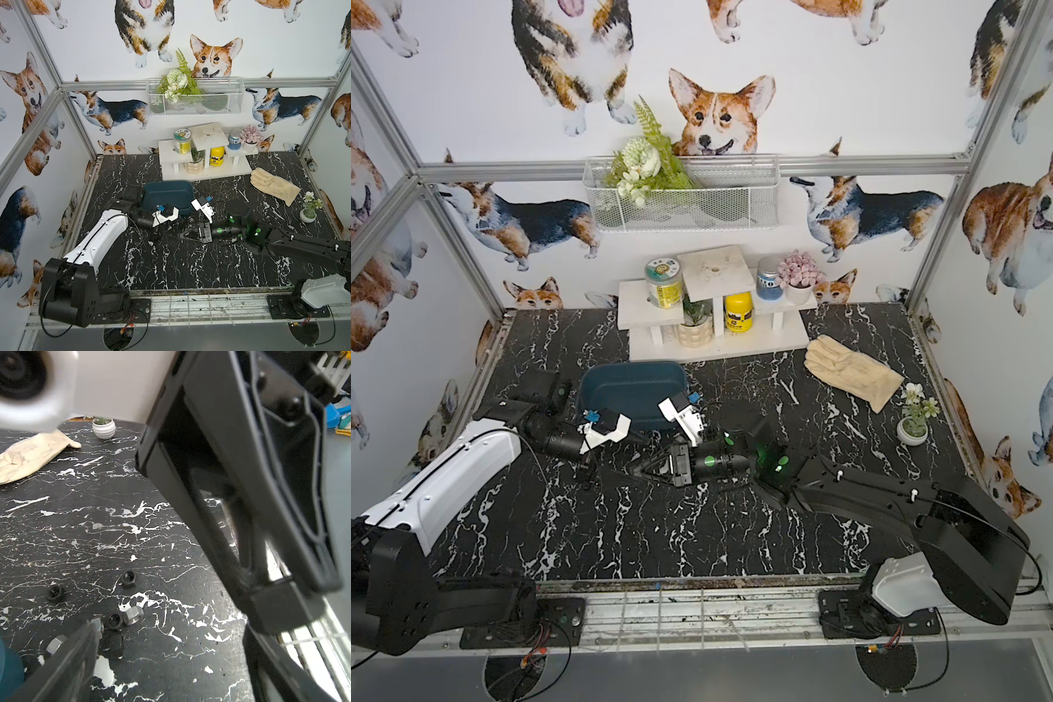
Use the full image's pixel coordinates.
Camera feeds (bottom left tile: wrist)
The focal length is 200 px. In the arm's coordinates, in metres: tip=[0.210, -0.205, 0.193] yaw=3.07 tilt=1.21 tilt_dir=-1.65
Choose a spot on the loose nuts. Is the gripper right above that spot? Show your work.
Loose nuts: pixel (134, 615)
Where the gripper would land: (169, 680)
Offset right in the image: about -0.046 m
Offset up in the image: about 0.060 m
Image right, in the arm's axes = (cos(yaw), sin(yaw)) = (cos(3.07), sin(3.07)) = (-0.997, 0.072)
Image up, in the arm's axes = (-sin(yaw), cos(yaw)) = (-0.072, -0.997)
Move = offset right * image right + offset up * image up = -0.046 * (-0.997, 0.072) + 0.060 * (-0.072, -0.997) = (0.042, -0.063) m
New position = tip + move = (0.210, -0.205) + (0.042, -0.063) = (0.252, -0.268) m
Distance to move = sqrt(0.042^2 + (-0.063)^2) = 0.076 m
Lined up (within 0.02 m)? 0.076 >= 0.02, so no
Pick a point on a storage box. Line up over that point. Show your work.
Storage box: pixel (1, 655)
Where the gripper would land: (169, 680)
Offset right in the image: about -0.163 m
Offset up in the image: about 0.012 m
Image right, in the arm's axes = (cos(yaw), sin(yaw)) = (cos(3.07), sin(3.07)) = (-0.997, 0.072)
Image up, in the arm's axes = (-sin(yaw), cos(yaw)) = (-0.072, -0.997)
Move = offset right * image right + offset up * image up = -0.163 * (-0.997, 0.072) + 0.012 * (-0.072, -0.997) = (0.162, -0.024) m
New position = tip + move = (0.210, -0.205) + (0.162, -0.024) = (0.372, -0.229) m
Distance to move = sqrt(0.162^2 + (-0.024)^2) = 0.164 m
Lined up to begin with (within 0.02 m)? 0.164 >= 0.02, so no
